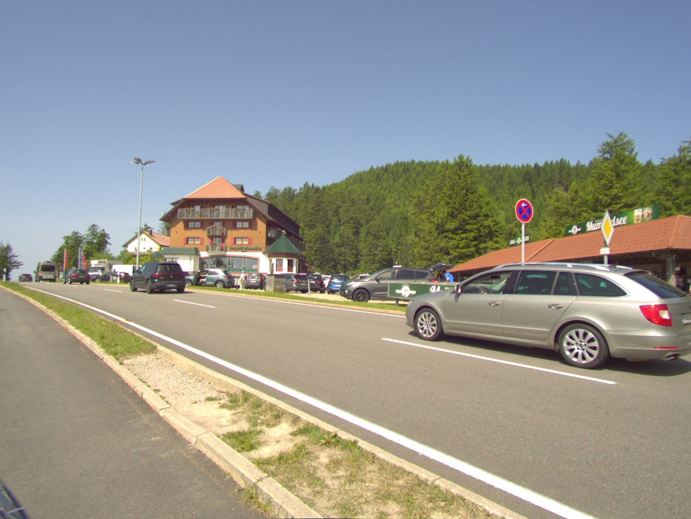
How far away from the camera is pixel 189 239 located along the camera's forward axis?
78.0 m

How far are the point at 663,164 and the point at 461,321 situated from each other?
80.3 meters

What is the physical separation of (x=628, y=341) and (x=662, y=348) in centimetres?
36

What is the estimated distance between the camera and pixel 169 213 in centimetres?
7681

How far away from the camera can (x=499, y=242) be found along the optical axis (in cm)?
6898

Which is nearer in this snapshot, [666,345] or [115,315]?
[666,345]

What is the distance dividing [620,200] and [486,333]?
65841 mm

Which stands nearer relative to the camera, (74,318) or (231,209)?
(74,318)

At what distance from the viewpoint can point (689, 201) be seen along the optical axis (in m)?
66.5

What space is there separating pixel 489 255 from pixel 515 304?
54.6m

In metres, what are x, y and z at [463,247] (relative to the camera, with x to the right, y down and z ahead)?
(17.35, -1.80, 64.98)

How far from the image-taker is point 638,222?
34.1 metres

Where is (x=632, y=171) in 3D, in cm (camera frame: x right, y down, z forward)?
(3932, -1179, 6154)

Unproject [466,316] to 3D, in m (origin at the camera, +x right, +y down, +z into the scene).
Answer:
(2.13, 0.98, 7.74)

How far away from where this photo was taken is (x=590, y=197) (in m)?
63.9

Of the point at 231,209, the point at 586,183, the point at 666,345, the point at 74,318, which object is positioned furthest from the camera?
the point at 231,209

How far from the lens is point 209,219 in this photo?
76.1m

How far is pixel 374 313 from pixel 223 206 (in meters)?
69.3

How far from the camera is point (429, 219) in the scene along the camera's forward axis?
7022 centimetres

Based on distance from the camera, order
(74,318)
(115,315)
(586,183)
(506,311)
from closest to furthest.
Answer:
1. (506,311)
2. (74,318)
3. (115,315)
4. (586,183)

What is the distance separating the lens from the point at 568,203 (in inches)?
2715

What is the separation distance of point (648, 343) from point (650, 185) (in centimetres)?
8595
